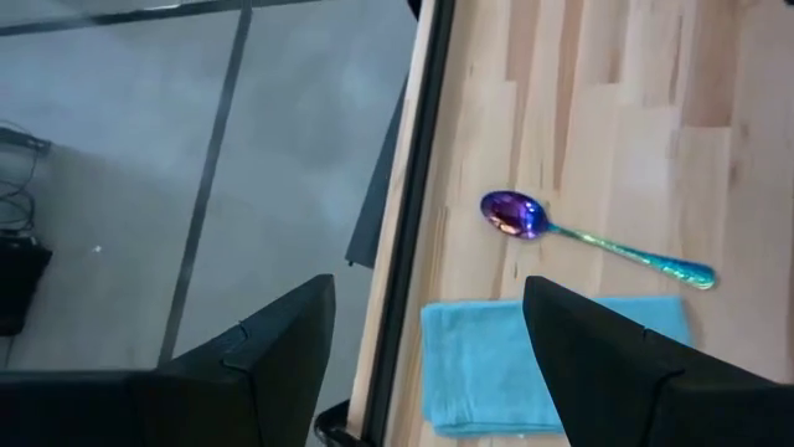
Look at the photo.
Robot, is the handle at (692, 273) under 200 mm from your finger tips?
1) Yes
2) No
2) No
My fingers need to get to the teal napkin at (486, 399). Left or right, up or down, forward or back, by how much each?
1) 72 mm right, 227 mm up, 205 mm forward
2) 72 mm right, 227 mm down, 205 mm forward
3) 72 mm left, 227 mm down, 205 mm forward
4) 72 mm left, 227 mm up, 205 mm forward
2) 72 mm right, 227 mm down, 205 mm forward
What lateral correction lines the TCP up with the spoon at (514, 211)?
1) 98 mm left
2) 98 mm right
2) 98 mm right
Distance the end effector must still advance to draw level with the spoon at (514, 211)?
1) 1144 mm
2) 270 mm
3) 556 mm
2) 270 mm
